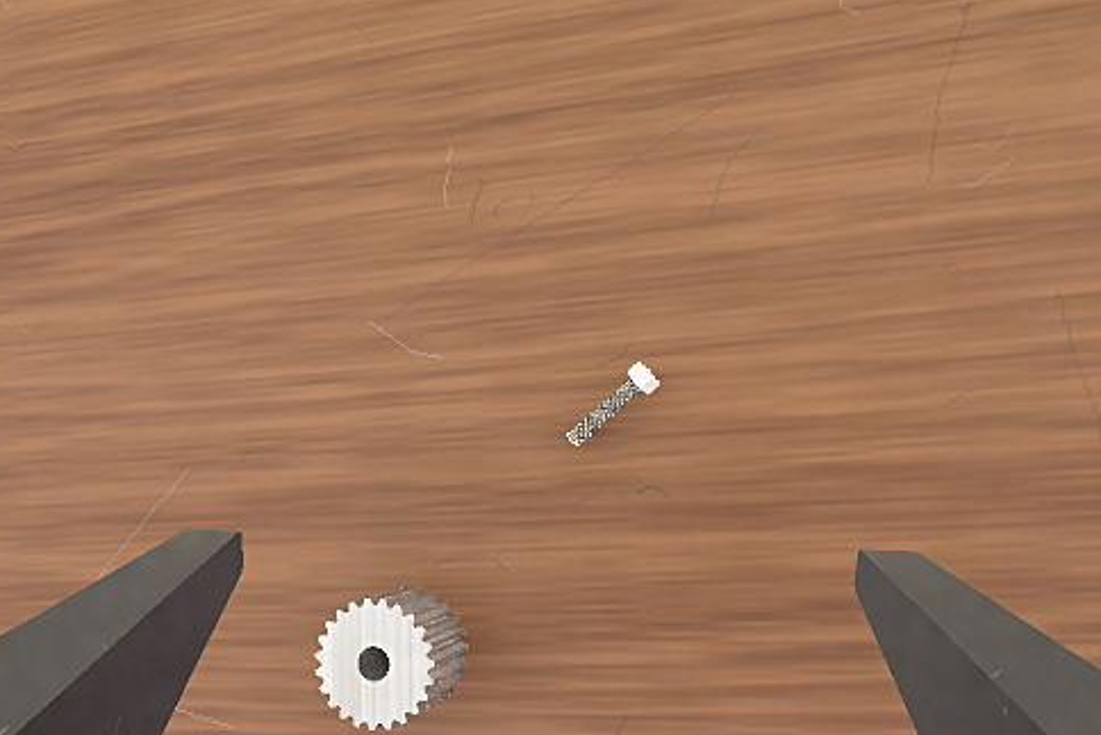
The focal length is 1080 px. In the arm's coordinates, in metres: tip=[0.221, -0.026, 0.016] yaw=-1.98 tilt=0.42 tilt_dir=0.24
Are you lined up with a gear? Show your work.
Gear: at (412, 651)
Where the gripper would land: (624, 534)
Gap right in the picture: about -0.032 m
Gap up in the picture: about -0.019 m
Picture right, in the arm's axes = (cos(yaw), sin(yaw)) = (cos(-1.98), sin(-1.98)) = (-0.398, -0.917)
Picture up, in the arm's axes = (-sin(yaw), cos(yaw)) = (0.917, -0.398)
Move = gap right * picture right + gap up * picture up = -0.032 * (-0.398, -0.917) + (-0.019) * (0.917, -0.398) = (-0.005, 0.037) m
Goal = tip + move = (0.221, -0.026) + (-0.005, 0.037) = (0.216, 0.011) m
Length of the move = sqrt((-0.005)^2 + 0.037^2) = 0.037 m
Lined up (within 0.02 m)? 0.037 >= 0.02, so no
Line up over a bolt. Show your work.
Bolt: at (615, 401)
Where the gripper would land: (624, 534)
Gap right in the picture: about -0.001 m
Gap up in the picture: about 0.023 m
Picture right, in the arm's axes = (cos(yaw), sin(yaw)) = (cos(-1.98), sin(-1.98)) = (-0.398, -0.917)
Picture up, in the arm's axes = (-sin(yaw), cos(yaw)) = (0.917, -0.398)
Move = gap right * picture right + gap up * picture up = -0.001 * (-0.398, -0.917) + 0.023 * (0.917, -0.398) = (0.021, -0.008) m
Goal = tip + move = (0.221, -0.026) + (0.021, -0.008) = (0.242, -0.034) m
Length of the move = sqrt(0.021^2 + (-0.008)^2) = 0.022 m
Lined up already (within 0.02 m)? 0.022 >= 0.02, so no
